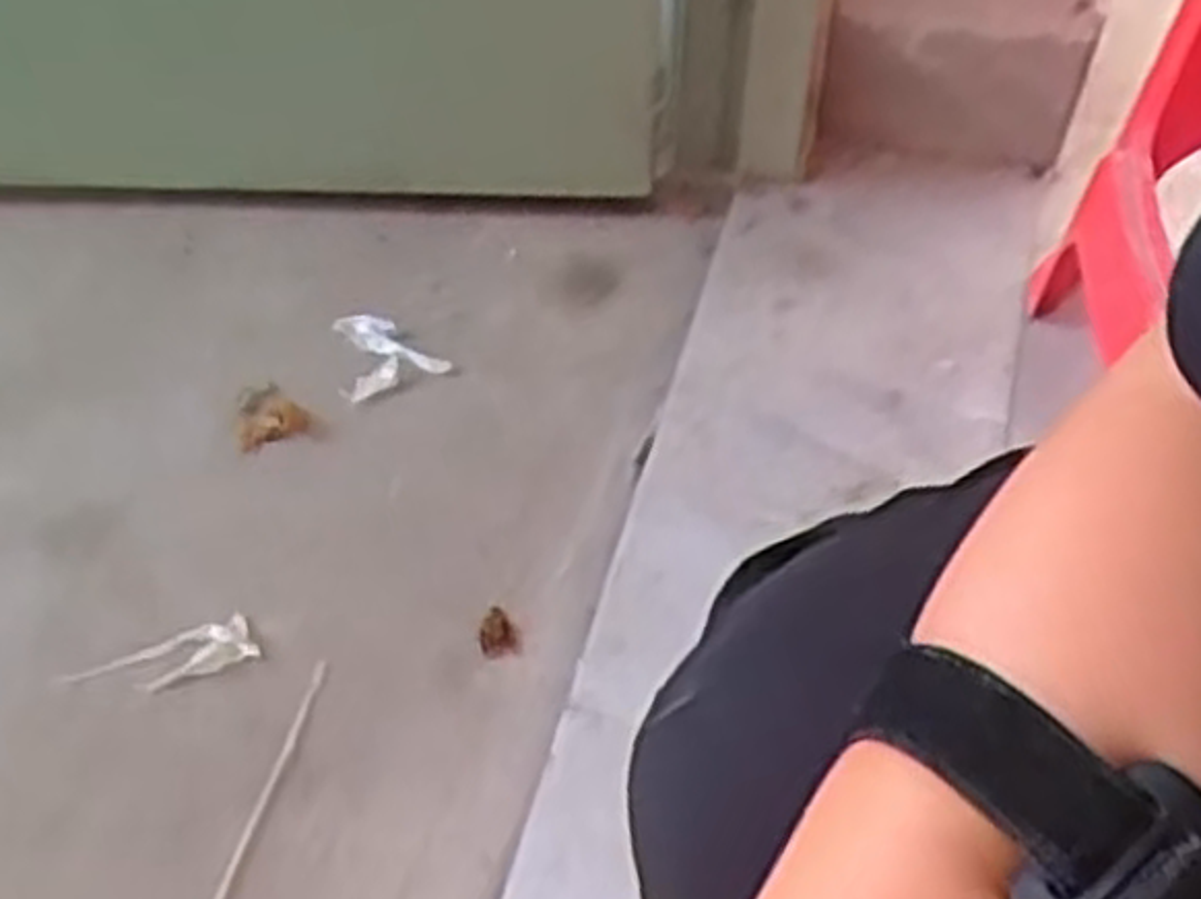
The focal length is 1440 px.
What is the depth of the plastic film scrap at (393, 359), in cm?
100.8
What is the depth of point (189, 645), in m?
0.841
